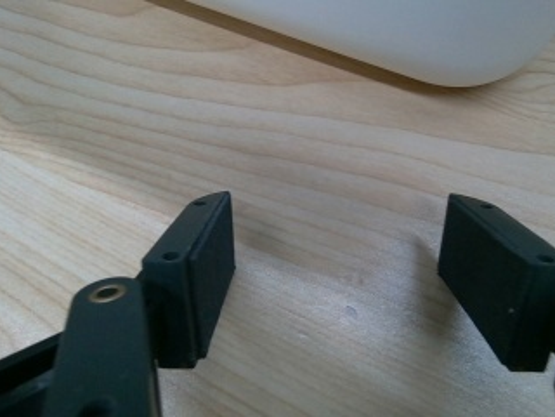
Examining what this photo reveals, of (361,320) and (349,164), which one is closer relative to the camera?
(361,320)

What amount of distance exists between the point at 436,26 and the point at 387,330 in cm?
8.8

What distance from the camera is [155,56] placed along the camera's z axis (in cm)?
15.0

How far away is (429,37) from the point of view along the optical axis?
110mm

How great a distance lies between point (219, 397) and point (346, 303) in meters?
0.039

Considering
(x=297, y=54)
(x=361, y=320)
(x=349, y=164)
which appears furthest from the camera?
(x=297, y=54)

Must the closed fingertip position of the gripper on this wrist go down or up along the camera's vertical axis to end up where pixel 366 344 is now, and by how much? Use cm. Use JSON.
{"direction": "down", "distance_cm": 2.9}

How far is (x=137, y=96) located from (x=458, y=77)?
4.38 inches

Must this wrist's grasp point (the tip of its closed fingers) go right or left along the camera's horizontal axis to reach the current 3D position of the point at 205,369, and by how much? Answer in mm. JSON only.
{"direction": "left", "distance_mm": 36}

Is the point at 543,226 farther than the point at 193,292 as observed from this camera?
Yes

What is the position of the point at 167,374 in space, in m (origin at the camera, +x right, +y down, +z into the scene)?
(-0.027, 0.042, 0.097)

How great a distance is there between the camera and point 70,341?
0.180 feet

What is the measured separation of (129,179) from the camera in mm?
124

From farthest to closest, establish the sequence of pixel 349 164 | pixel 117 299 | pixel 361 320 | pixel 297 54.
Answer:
1. pixel 297 54
2. pixel 349 164
3. pixel 361 320
4. pixel 117 299

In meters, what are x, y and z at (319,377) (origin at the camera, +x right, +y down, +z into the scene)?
(0.011, 0.042, 0.093)

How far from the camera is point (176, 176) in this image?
0.124 meters

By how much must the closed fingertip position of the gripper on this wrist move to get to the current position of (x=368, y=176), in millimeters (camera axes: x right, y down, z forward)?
(12, -17, 7)

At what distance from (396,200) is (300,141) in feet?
0.122

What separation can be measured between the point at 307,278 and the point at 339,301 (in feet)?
0.035

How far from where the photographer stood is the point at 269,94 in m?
0.137

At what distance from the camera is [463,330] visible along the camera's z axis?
95 millimetres

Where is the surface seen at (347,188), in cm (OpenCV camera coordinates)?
(2.2, -0.6, 11.7)

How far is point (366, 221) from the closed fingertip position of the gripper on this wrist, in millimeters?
10

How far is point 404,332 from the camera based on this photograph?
0.316 feet

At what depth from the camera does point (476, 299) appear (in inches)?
2.99

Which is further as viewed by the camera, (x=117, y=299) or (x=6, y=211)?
(x=6, y=211)

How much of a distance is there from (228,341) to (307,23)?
104 mm
